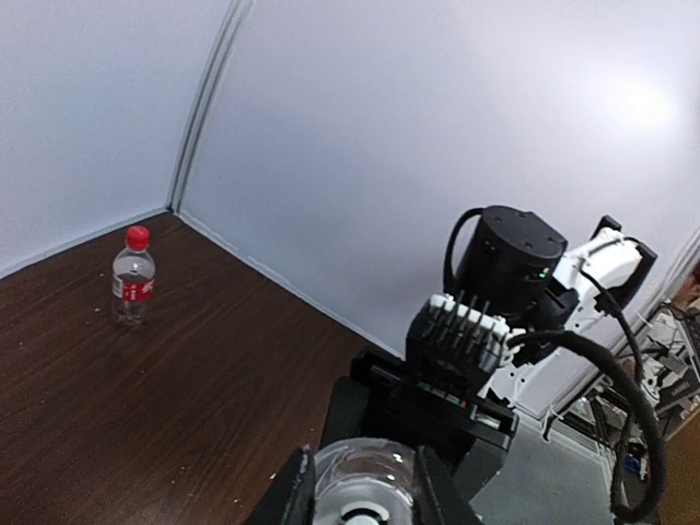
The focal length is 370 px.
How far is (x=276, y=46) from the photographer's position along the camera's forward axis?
2.056 ft

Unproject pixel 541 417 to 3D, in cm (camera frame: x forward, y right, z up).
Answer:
(72.5, 41.4, -32.6)

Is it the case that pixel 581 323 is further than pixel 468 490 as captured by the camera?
Yes

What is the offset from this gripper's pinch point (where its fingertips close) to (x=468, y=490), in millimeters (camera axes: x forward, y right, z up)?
(56, 51, -50)

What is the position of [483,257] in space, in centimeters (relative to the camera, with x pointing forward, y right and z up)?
(21.0, 7.4, 1.0)

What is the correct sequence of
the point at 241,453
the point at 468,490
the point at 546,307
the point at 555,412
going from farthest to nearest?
the point at 555,412 > the point at 241,453 > the point at 546,307 > the point at 468,490

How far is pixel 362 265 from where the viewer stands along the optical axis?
73.7cm

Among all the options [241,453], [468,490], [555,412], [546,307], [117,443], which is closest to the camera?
[468,490]

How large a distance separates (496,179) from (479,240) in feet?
1.471

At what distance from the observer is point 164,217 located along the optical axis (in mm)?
746

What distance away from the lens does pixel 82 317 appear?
43.9 centimetres

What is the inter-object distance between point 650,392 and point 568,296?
1154 millimetres

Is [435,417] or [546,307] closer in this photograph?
[435,417]

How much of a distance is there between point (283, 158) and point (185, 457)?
0.568 metres

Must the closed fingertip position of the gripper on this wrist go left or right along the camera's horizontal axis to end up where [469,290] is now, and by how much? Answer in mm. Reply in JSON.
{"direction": "right", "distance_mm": 68}

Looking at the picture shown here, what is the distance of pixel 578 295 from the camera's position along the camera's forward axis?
295mm

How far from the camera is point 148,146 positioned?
63.4 centimetres

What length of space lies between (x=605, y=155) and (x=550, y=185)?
0.119 meters

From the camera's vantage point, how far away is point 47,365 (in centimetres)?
35.0

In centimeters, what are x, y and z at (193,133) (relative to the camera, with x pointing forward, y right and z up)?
(72.6, -37.3, 31.3)

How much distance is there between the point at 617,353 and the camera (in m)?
0.616

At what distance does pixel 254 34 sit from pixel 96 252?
1.736 feet

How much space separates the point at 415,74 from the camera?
580 millimetres

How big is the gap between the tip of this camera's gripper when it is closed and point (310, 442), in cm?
42.4

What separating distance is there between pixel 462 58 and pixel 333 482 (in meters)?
0.654

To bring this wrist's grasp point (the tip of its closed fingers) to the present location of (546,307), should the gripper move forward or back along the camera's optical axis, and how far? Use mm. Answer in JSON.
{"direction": "forward", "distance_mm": 165}

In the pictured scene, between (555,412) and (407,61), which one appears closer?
(407,61)
